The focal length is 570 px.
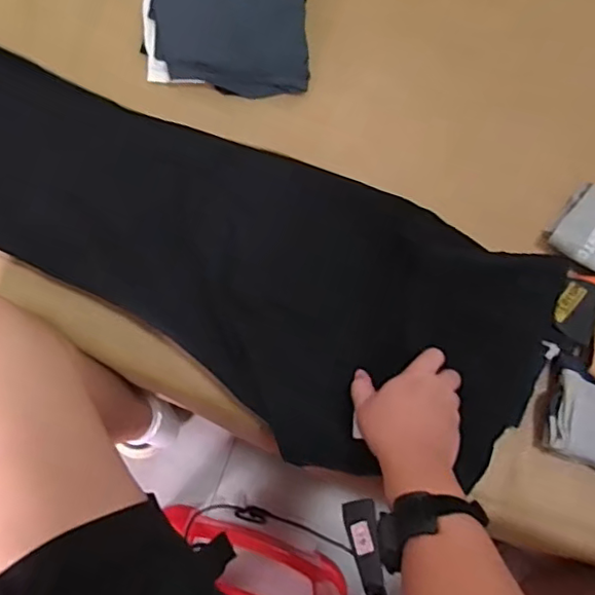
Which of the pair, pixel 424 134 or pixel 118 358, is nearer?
pixel 118 358

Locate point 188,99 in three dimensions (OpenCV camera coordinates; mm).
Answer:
(-145, -264, 734)

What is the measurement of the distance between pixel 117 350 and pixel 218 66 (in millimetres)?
391

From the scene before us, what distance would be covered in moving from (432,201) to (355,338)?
20.5cm

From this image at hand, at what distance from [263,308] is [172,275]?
0.11 metres

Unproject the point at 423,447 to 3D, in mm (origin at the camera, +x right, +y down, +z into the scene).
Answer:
(111, 134, 553)

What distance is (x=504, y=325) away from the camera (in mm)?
638

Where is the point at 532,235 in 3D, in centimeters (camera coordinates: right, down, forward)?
(27.5, -7.6, 72.1)

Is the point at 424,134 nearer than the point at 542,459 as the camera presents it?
No

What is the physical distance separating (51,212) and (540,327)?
52.9cm

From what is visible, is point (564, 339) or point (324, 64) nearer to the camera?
point (564, 339)

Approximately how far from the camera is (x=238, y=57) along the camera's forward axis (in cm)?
72.7

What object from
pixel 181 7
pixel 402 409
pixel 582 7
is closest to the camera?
pixel 402 409

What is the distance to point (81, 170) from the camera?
59.4 centimetres

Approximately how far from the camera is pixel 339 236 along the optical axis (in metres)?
0.67

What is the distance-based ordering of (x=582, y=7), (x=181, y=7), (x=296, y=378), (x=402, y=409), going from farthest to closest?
(x=582, y=7)
(x=181, y=7)
(x=296, y=378)
(x=402, y=409)

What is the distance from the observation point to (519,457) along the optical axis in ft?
2.13

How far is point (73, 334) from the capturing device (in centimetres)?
62.5

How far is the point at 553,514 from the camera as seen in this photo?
24.97 inches

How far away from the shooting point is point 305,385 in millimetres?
640

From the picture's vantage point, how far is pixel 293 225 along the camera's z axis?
2.190 feet

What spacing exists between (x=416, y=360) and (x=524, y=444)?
143mm

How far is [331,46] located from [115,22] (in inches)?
11.95
